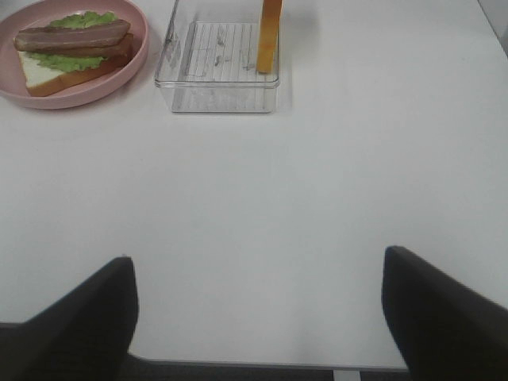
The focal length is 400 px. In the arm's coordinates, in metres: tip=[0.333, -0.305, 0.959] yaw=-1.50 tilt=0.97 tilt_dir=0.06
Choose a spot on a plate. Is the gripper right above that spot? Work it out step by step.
Plate: at (80, 98)
Going straight down, the gripper lands: below the image
Offset right in the image ≈ -0.181 m
Offset up in the image ≈ 0.279 m
Image right, in the arm's axes = (cos(yaw), sin(yaw)) = (cos(-1.50), sin(-1.50)) = (0.071, -0.997)
Image up, in the arm's axes = (-sin(yaw), cos(yaw)) = (0.997, 0.071)
Move = offset right * image right + offset up * image up = -0.181 * (0.071, -0.997) + 0.279 * (0.997, 0.071) = (0.265, 0.200) m
Goal = tip + move = (0.333, -0.305) + (0.265, 0.200) = (0.598, -0.105) m
Distance to move = sqrt(0.265^2 + 0.200^2) = 0.332 m
Lined up (within 0.02 m)? 0.332 >= 0.02, so no
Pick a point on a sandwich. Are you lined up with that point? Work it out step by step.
Sandwich: at (68, 49)
Going straight down, the gripper lands: below the image
Offset right in the image ≈ -0.203 m
Offset up in the image ≈ 0.341 m
Image right, in the arm's axes = (cos(yaw), sin(yaw)) = (cos(-1.50), sin(-1.50)) = (0.071, -0.997)
Image up, in the arm's axes = (-sin(yaw), cos(yaw)) = (0.997, 0.071)
Move = offset right * image right + offset up * image up = -0.203 * (0.071, -0.997) + 0.341 * (0.997, 0.071) = (0.326, 0.227) m
Goal = tip + move = (0.333, -0.305) + (0.326, 0.227) = (0.659, -0.078) m
Distance to move = sqrt(0.326^2 + 0.227^2) = 0.397 m
Lined up (within 0.02 m)? 0.397 >= 0.02, so no
